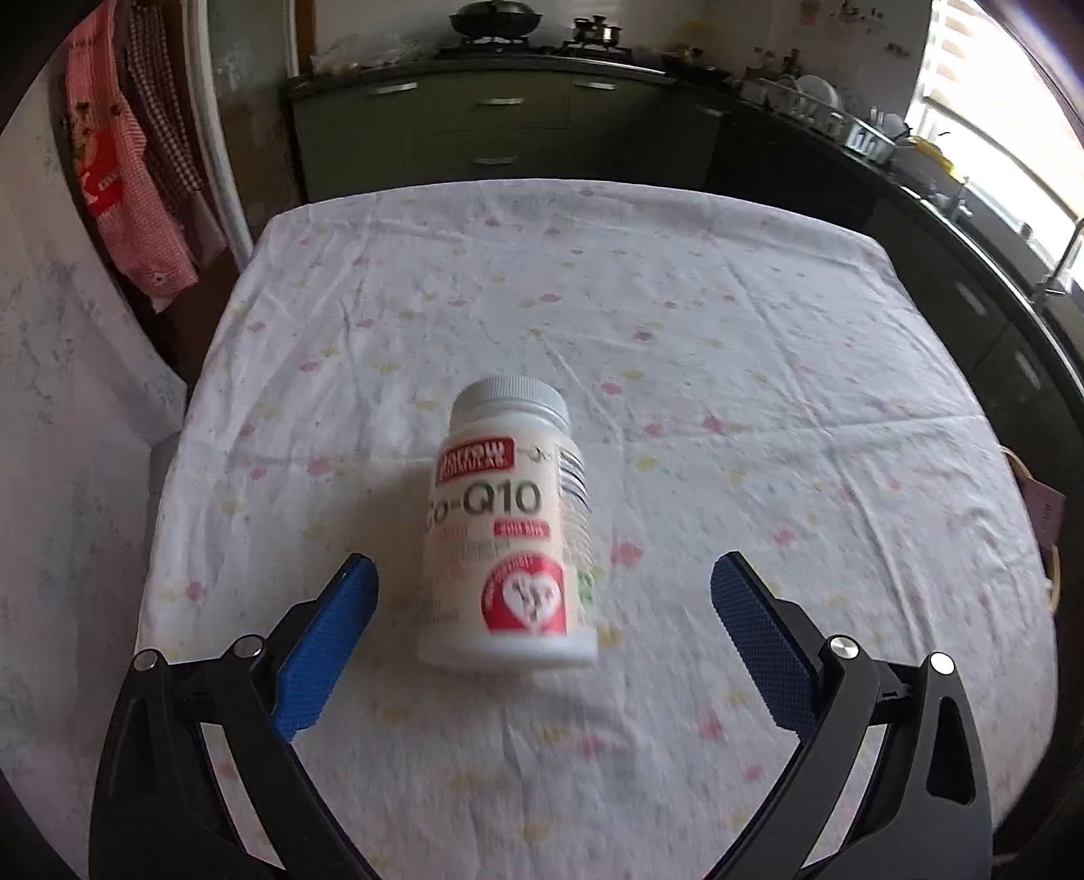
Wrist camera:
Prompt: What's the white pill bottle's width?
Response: 4.2 centimeters

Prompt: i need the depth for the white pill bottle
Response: 9.0 centimeters

